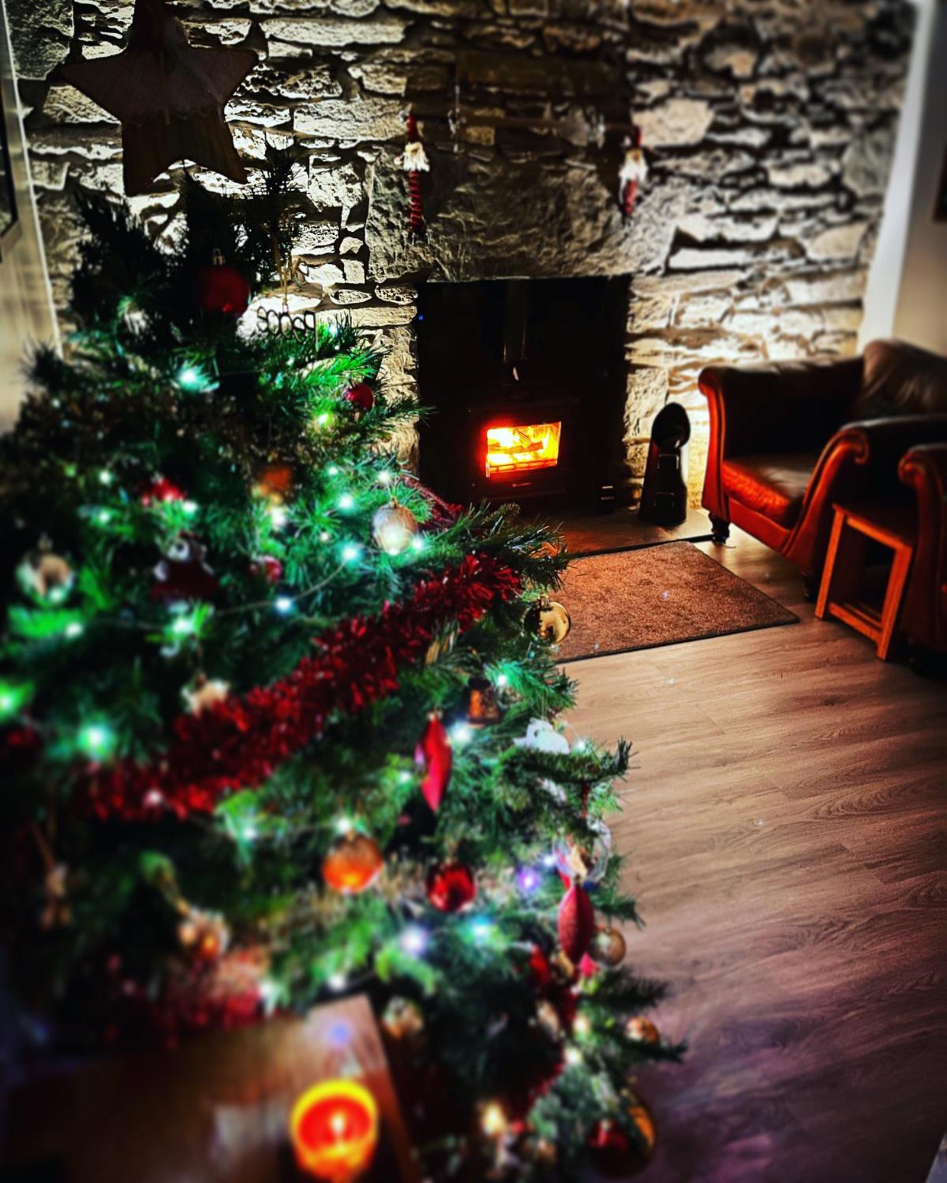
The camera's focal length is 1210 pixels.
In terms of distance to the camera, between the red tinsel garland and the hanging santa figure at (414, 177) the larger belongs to the hanging santa figure.
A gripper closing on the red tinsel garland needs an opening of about 0.11 meters.
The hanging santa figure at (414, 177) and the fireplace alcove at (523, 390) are 0.88 meters apart.
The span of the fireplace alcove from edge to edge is 0.86 meters.
